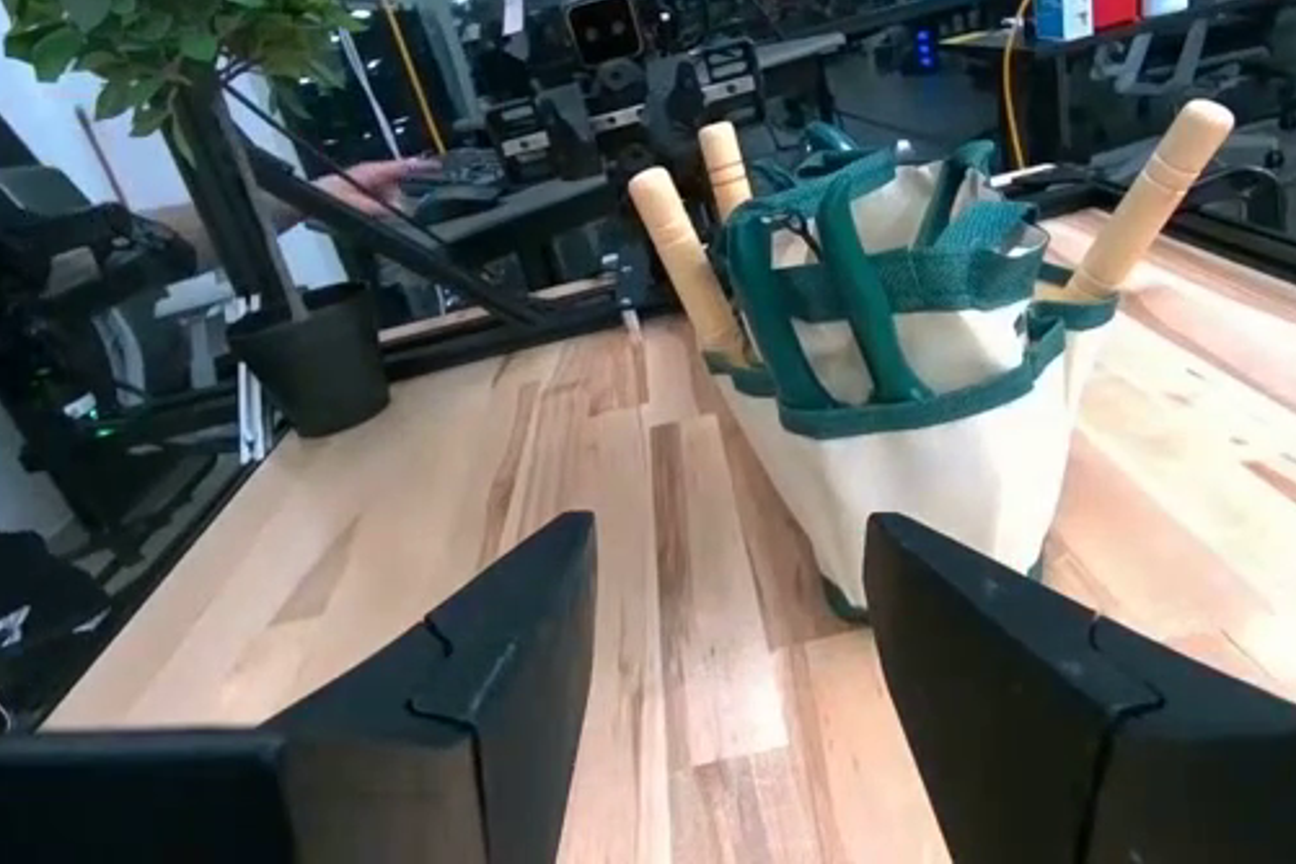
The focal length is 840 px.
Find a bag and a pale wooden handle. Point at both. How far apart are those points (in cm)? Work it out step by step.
Bag: pixel (904, 399), depth: about 27.5 cm
Pale wooden handle: pixel (720, 148), depth: about 39.1 cm
Difference across the image: about 12.8 cm
Depth difference = 39.1 - 27.5 = 11.6 cm
Distance = sqrt(difference across the image^2 + depth difference^2) = sqrt(12.8^2 + 11.6^2) = 17.3 cm
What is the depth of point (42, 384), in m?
0.738
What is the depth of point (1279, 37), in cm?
325.5
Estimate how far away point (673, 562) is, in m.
0.391
